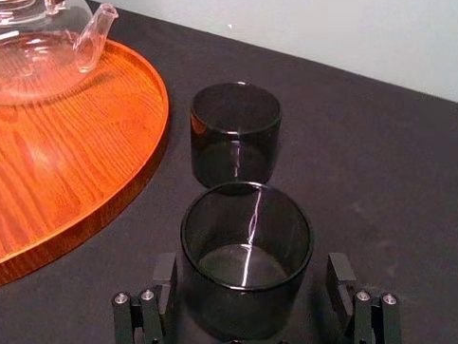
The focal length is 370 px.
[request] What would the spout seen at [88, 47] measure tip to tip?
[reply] Roughly 6.6 centimetres at its longest.
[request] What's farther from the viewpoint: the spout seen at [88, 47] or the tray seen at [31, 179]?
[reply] The spout lies farther out.
